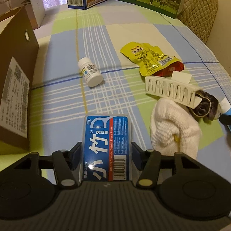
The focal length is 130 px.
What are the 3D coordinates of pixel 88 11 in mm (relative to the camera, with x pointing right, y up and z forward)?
(-79, 332, 318)

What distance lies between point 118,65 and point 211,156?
21.5 cm

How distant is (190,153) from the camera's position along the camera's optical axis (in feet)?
0.384

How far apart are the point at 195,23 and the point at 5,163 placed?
92.4 centimetres

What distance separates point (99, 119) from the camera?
144 mm

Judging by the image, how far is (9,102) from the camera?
0.114 metres

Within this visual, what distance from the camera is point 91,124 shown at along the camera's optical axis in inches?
5.52

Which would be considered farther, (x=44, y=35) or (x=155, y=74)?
(x=44, y=35)

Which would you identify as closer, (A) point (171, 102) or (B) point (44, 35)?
(A) point (171, 102)

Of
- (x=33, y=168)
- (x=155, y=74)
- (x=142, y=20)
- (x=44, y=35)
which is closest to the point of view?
(x=33, y=168)

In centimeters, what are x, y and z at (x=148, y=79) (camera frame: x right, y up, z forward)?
(4.8, 5.1, 17.8)

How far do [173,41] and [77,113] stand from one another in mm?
283

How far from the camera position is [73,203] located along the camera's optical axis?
4.5 centimetres

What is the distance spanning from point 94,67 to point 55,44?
0.140 metres

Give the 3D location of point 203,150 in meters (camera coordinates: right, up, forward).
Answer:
(0.132, -0.052, 0.162)

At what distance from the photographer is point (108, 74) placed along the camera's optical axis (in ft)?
0.677

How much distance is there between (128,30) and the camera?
26.9 centimetres

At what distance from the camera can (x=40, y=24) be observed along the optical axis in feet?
0.904

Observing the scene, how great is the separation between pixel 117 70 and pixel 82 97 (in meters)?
0.073

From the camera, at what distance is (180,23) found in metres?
0.328

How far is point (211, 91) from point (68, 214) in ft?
0.937

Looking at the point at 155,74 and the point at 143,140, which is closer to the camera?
the point at 143,140

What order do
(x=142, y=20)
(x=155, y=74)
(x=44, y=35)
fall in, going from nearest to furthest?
1. (x=155, y=74)
2. (x=44, y=35)
3. (x=142, y=20)
